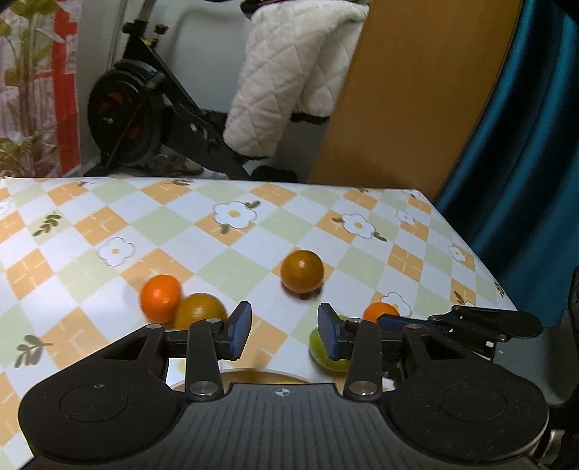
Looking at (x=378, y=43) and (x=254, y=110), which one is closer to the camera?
(x=378, y=43)

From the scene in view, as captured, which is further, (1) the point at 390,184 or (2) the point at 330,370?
(1) the point at 390,184

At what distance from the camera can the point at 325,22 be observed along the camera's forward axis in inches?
19.64

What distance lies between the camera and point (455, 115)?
0.454 meters

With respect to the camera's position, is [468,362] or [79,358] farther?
[79,358]

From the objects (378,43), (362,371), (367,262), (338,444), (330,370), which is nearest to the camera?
(338,444)

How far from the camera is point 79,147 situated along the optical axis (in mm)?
769

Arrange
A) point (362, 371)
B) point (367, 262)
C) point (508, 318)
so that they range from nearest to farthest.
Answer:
point (362, 371) → point (508, 318) → point (367, 262)

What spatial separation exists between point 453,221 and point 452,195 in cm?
6.2

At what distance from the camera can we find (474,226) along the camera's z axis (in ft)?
1.679

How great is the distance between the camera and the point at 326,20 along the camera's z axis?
0.497 m

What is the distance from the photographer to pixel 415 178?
1.897ft

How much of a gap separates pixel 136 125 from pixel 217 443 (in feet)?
3.951

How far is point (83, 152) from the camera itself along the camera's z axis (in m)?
1.029

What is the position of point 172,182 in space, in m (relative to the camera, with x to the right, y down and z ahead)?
(-0.163, -0.092, 0.368)

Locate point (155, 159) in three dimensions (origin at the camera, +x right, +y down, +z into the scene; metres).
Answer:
(-0.597, -0.397, 1.121)

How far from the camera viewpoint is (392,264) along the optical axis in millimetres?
351

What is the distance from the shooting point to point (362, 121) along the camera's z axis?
524 mm

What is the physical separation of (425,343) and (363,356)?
0.094ft

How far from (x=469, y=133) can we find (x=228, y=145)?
63.7 centimetres

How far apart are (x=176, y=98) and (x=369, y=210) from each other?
0.847 meters

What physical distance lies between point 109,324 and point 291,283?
0.579ft

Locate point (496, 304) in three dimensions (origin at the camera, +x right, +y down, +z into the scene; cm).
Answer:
(35.7, 9.9, 34.3)
